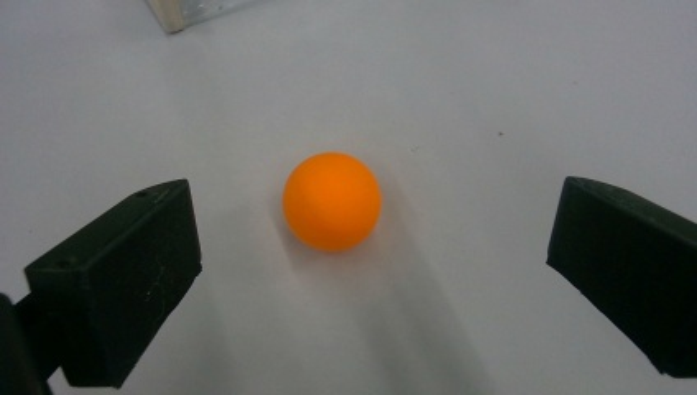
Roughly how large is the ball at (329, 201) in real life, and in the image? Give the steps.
Actual size ≈ 3.9 cm
Opposite edges: (281, 201), (380, 201)
Size in the image = 380 − 281 = 99 px
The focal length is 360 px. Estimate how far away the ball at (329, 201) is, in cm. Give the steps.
Distance = focal length × actual size / size in the image = 360 × 3.9 / 99 = 14.2 cm
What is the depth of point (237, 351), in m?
0.144
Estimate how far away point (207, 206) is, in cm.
16.8
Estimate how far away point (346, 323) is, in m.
0.149
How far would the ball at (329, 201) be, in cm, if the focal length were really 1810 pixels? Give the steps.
Distance = focal length × actual size / size in the image = 1810 × 3.9 / 99 = 71.3 cm
